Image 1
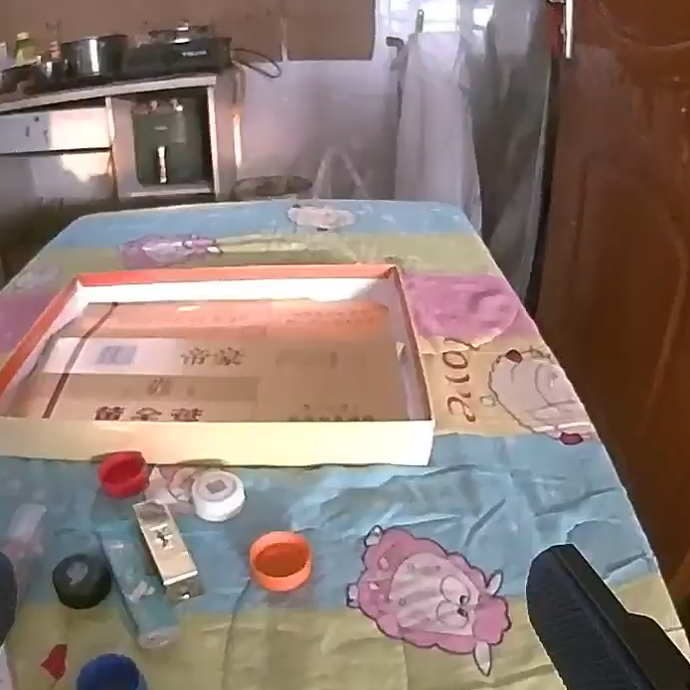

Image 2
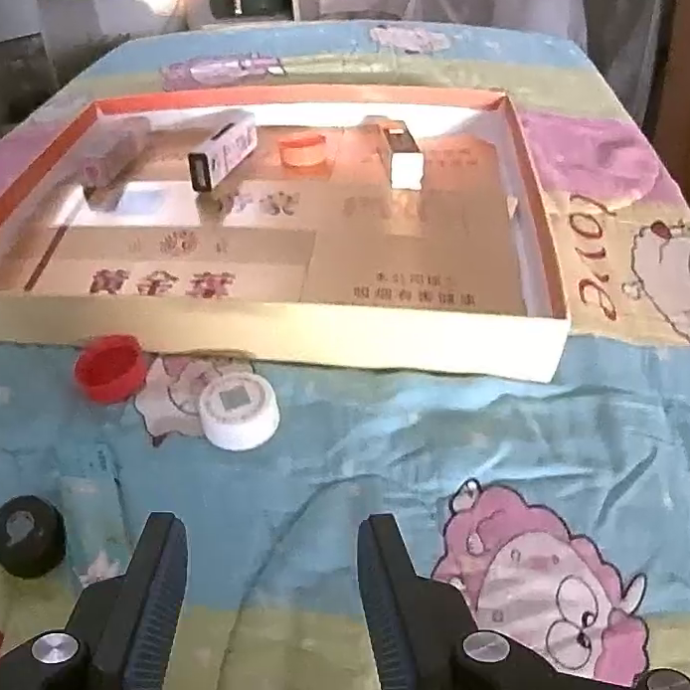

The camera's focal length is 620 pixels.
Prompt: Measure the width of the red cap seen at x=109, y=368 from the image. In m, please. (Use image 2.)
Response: 0.031

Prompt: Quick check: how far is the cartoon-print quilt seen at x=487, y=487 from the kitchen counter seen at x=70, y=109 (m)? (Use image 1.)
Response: 1.809

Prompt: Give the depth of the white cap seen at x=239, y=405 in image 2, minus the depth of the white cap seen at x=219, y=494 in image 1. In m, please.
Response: -0.106

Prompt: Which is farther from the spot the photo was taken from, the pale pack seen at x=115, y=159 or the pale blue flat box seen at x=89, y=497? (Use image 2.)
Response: pale pack

